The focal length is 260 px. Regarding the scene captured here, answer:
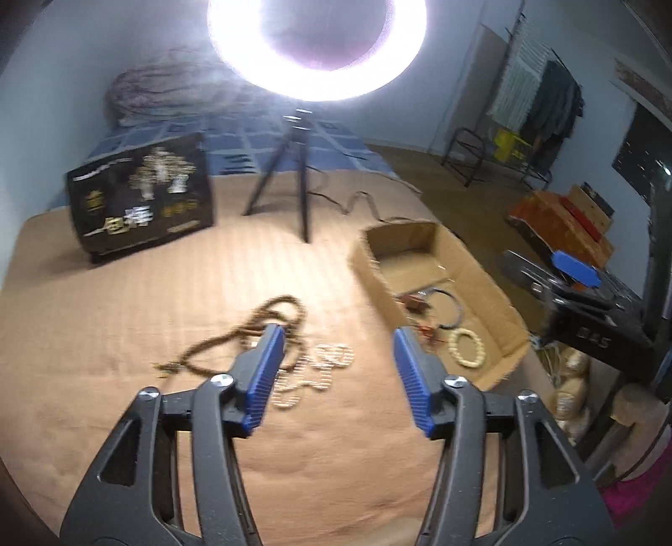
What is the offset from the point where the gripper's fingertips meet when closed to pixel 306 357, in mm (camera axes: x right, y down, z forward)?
(-34, 69, 147)

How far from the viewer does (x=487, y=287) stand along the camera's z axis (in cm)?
35.0

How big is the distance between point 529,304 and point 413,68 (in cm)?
167.0

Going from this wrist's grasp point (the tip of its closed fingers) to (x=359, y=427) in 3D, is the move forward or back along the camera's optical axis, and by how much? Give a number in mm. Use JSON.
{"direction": "forward", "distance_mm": 103}

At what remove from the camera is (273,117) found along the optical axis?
2.892 feet

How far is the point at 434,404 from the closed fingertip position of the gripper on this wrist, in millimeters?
69

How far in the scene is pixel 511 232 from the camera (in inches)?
54.31

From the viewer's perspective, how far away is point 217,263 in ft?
1.119

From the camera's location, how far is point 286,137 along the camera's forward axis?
349 millimetres

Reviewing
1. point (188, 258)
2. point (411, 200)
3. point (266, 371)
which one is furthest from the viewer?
point (411, 200)

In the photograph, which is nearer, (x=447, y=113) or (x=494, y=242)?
(x=494, y=242)

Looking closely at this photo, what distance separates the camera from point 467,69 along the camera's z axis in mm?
1432

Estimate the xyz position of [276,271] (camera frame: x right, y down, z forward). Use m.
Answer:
(-0.085, 0.008, 0.357)

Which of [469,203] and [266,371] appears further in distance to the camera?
[469,203]

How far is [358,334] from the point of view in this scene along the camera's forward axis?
1.024 ft

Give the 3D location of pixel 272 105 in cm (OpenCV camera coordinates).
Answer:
(-29.7, -73.8, 101.1)

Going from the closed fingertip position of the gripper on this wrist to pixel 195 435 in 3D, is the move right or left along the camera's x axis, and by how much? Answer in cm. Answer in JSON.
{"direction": "left", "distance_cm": 3.7}

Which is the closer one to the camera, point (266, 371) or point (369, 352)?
point (266, 371)

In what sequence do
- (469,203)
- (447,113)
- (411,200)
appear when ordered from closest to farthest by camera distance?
(411,200), (469,203), (447,113)

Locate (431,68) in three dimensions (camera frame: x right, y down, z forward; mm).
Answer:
(694, -1441, 1402)

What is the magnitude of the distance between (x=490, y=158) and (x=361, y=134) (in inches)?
41.06

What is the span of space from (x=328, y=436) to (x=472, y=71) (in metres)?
2.423

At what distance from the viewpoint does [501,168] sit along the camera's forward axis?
7.266 feet

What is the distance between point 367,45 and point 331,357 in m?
0.394

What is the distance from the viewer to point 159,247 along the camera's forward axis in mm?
333

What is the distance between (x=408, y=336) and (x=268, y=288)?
0.256 metres

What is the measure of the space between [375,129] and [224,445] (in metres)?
2.000
